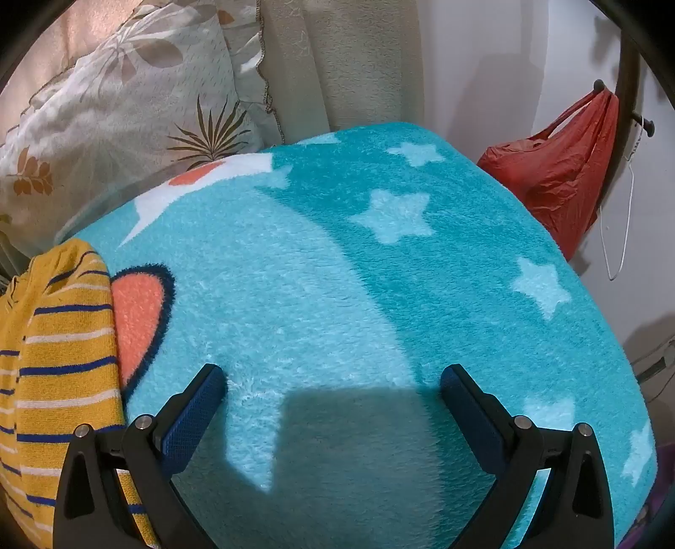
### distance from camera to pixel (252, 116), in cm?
approx. 22.1 centimetres

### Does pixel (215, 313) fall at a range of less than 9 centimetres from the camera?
no

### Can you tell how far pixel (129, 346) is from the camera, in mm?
approx. 114 millimetres

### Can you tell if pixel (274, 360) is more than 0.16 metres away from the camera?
no

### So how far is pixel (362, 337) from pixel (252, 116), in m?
approx. 0.251 metres

